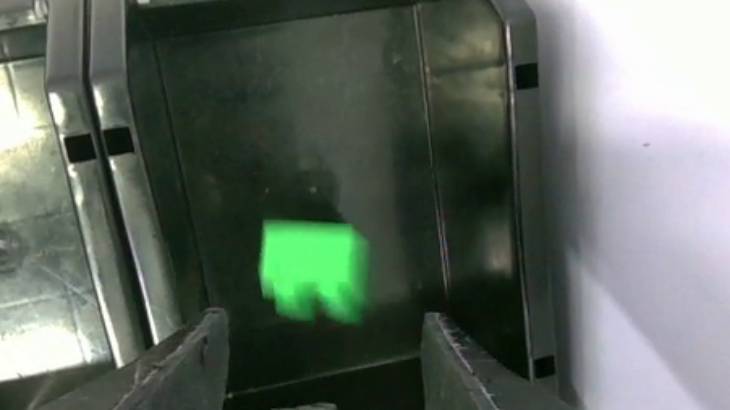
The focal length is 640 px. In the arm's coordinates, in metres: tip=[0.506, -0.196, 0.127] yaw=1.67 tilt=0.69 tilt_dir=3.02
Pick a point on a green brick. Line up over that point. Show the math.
Green brick: at (313, 269)
Going straight down, the gripper lands at: (285, 237)
Offset right in the picture ≈ 0.011 m
Offset up in the picture ≈ -0.014 m
Picture right, in the arm's axes = (cos(yaw), sin(yaw)) = (cos(1.67), sin(1.67)) = (-0.099, 0.995)
Picture up, in the arm's axes = (-sin(yaw), cos(yaw)) = (-0.995, -0.099)
Move = offset right · picture right + offset up · picture up = 0.011 · (-0.099, 0.995) + (-0.014) · (-0.995, -0.099) = (0.013, 0.012) m
Goal = tip + move = (0.506, -0.196) + (0.013, 0.012) = (0.519, -0.184) m
Length of the move = √(0.013² + 0.012²) = 0.018 m
Lined up already (within 0.02 m)? 0.018 < 0.02, so yes
